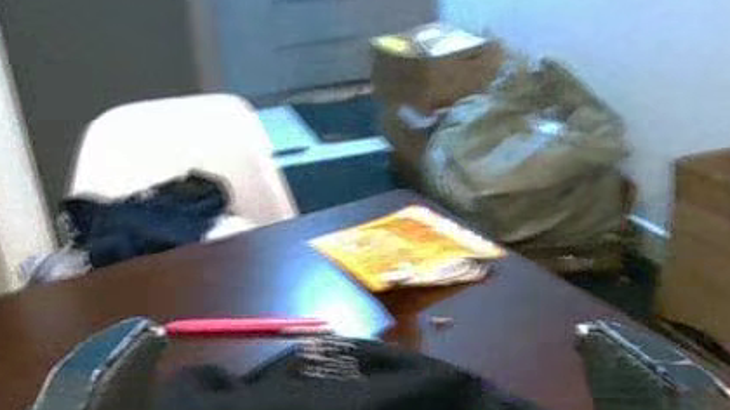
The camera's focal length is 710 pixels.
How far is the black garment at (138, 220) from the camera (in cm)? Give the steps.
Physical size ≈ 21.4 cm
Edge pixels: (68, 236), (227, 202)
Size in the image = √((227 - 68)² + (236 - 202)²) = 163 px
Depth = focal length · physical size / size in the image = 710 · 21.4 / 163 = 93.2 cm
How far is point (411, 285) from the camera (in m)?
0.573
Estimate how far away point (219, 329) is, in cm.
53.1
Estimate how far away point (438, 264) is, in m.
0.585
